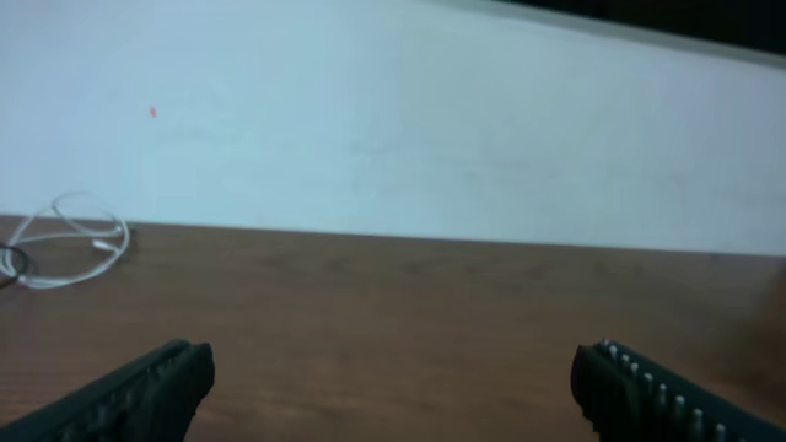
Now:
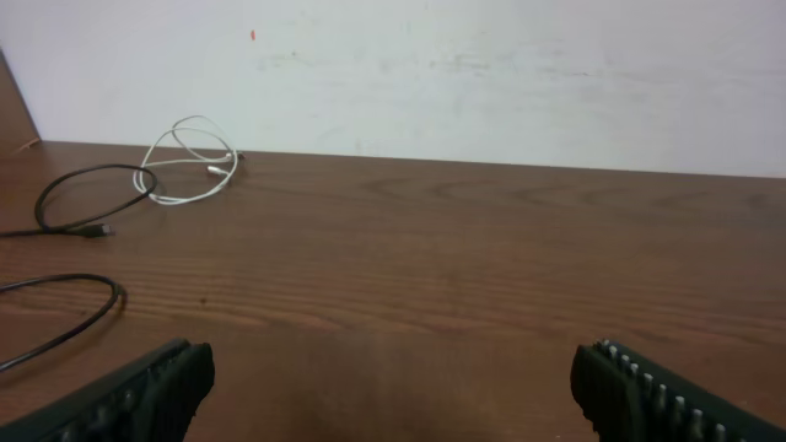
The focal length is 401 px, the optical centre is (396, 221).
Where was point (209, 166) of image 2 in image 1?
[95, 241]
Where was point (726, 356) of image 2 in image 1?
[569, 414]
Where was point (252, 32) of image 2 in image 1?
[152, 108]
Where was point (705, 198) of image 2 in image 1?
[563, 266]
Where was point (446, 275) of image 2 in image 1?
[338, 354]
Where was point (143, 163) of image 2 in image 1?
[12, 240]
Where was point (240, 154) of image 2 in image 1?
[131, 228]
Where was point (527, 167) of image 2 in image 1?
[419, 239]
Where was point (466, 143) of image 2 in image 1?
[363, 217]
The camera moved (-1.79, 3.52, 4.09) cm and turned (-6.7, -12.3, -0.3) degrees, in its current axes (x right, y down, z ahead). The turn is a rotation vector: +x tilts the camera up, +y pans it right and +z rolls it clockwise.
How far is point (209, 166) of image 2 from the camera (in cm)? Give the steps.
Match in image 1: (95, 241)
Lens distortion: small
Corrected for the turn = (95, 241) rotated by (6.7, 12.3, 0.3) degrees = (212, 193)
Shift in y = 193 − 166 = 27 px
Pixels from centre = 193 − 221 = -28 px
Depth = (focal length × move down − pixels from centre × move ahead) ÷ shift = (401 × 3.52 − (-28) × 4.09) ÷ 27 = (1411.52 − (-114.52)) ÷ 27 = 1526.04 ÷ 27 = 56.5 cm
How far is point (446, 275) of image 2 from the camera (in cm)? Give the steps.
Match in image 1: (338, 354)
Lens distortion: small
Corrected for the turn = (338, 354) rotated by (6.7, 12.3, 0.3) degrees = (425, 303)
Shift in y = 303 − 275 = 28 px
Pixels from centre = 303 − 221 = 82 px
Depth = (focal length × move down − pixels from centre × move ahead) ÷ shift = (401 × 3.52 − 82 × 4.09) ÷ 28 = (1411.52 − 335.38) ÷ 28 = 1076.14 ÷ 28 = 38.4 cm
